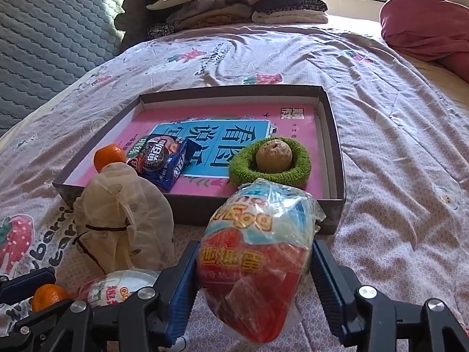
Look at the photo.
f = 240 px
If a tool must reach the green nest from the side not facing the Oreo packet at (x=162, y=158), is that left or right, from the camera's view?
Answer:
right
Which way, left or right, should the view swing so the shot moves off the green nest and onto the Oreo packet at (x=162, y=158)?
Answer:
left
